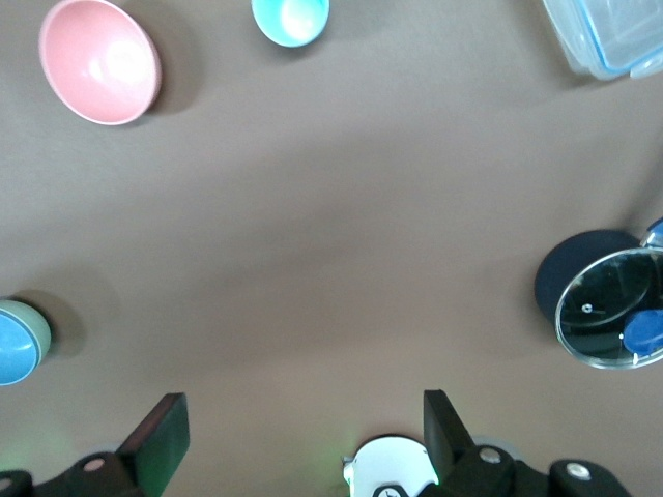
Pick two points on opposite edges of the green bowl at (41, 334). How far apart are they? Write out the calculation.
Physical span ≈ 11.7 cm
Edges: (25, 303), (25, 378)
Span in the image = 378 − 303 = 75 px
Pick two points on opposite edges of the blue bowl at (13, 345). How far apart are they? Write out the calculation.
Physical span ≈ 11.7 cm
Edges: (25, 303), (25, 378)
Span in the image = 378 − 303 = 75 px
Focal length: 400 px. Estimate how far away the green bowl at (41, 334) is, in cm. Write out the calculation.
Depth = focal length × physical span ÷ span in the image = 400 × 11.7 ÷ 75 = 62.4 cm
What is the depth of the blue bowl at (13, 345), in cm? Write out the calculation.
Depth = focal length × physical span ÷ span in the image = 400 × 11.7 ÷ 75 = 62.4 cm
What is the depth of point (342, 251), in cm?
58.1
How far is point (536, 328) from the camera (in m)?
0.606
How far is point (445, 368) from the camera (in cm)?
64.5
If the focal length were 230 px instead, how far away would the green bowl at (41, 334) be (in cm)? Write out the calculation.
Depth = focal length × physical span ÷ span in the image = 230 × 11.7 ÷ 75 = 35.9 cm
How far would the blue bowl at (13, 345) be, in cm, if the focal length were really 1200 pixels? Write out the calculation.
Depth = focal length × physical span ÷ span in the image = 1200 × 11.7 ÷ 75 = 187.2 cm
